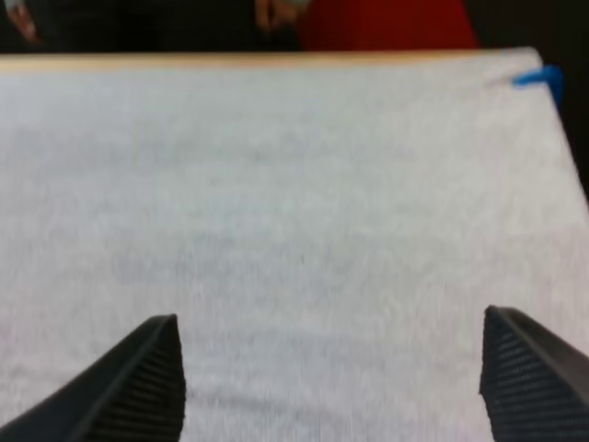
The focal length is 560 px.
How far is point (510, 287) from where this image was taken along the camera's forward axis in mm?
406

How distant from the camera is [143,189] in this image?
53.6 cm

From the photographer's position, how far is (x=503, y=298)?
399mm

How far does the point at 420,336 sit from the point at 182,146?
33.1cm

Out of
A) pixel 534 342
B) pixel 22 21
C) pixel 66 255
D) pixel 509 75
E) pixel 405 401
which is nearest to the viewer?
pixel 534 342

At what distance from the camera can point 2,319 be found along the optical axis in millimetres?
426

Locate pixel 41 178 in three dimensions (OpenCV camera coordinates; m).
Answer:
(-0.259, -0.052, 0.566)

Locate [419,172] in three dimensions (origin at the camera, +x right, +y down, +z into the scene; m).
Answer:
(0.109, -0.053, 0.519)

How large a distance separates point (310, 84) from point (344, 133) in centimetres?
12.0

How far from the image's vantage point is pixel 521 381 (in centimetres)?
9.7

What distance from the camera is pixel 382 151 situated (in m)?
0.55

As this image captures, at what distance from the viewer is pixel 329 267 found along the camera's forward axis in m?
0.44

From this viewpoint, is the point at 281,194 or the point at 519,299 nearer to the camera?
the point at 519,299

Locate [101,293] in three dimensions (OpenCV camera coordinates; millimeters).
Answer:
(-155, 49, 437)

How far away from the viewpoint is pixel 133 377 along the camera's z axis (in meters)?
0.09

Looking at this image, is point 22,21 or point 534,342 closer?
point 534,342

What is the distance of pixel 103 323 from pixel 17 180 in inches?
9.40

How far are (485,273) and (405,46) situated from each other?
0.62 meters

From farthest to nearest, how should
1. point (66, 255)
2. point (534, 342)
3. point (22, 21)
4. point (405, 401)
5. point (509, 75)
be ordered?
point (22, 21)
point (509, 75)
point (66, 255)
point (405, 401)
point (534, 342)

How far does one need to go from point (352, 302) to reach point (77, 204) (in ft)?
0.93

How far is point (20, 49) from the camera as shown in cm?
85.6

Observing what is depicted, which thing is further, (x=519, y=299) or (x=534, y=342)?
(x=519, y=299)

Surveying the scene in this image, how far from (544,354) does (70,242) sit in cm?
46.1
